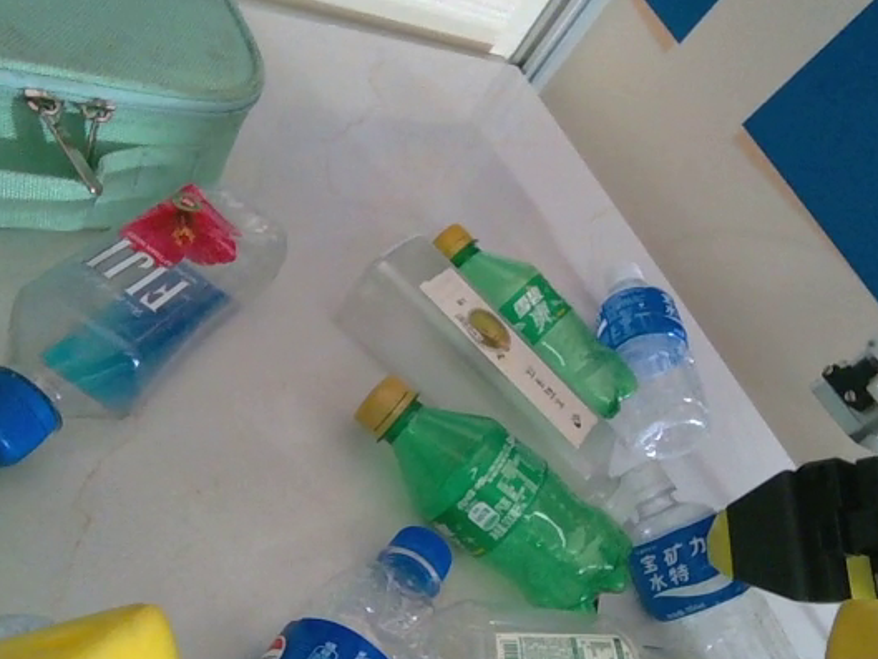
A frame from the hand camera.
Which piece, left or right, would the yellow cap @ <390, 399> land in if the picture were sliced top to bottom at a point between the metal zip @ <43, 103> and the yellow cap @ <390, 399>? right
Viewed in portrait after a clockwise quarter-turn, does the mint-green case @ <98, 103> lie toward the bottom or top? top
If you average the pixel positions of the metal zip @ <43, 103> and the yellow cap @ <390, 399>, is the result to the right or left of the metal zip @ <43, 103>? right
